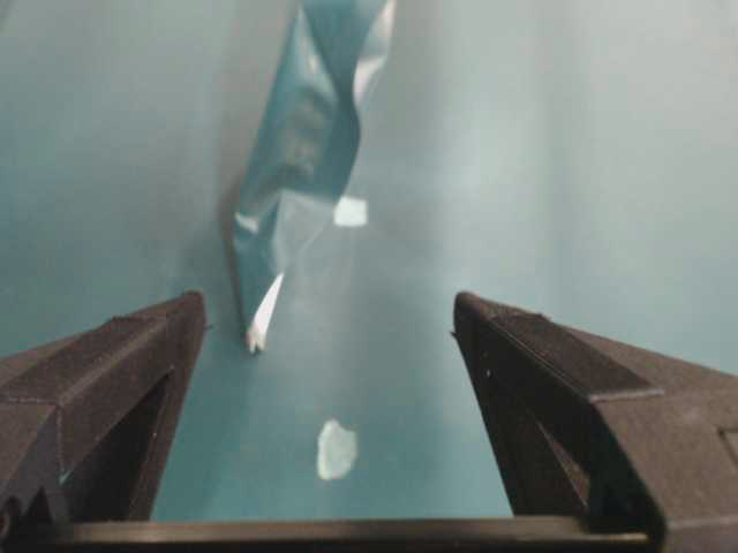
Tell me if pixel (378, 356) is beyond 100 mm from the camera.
yep
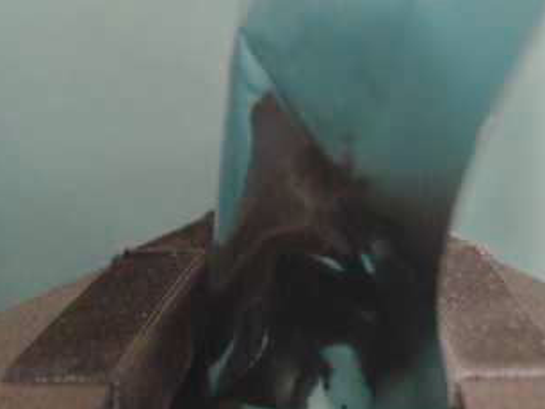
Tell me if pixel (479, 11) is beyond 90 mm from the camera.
yep
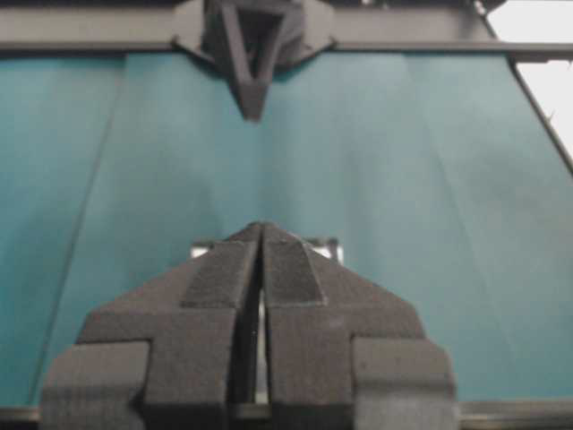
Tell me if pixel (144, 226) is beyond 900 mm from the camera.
nope
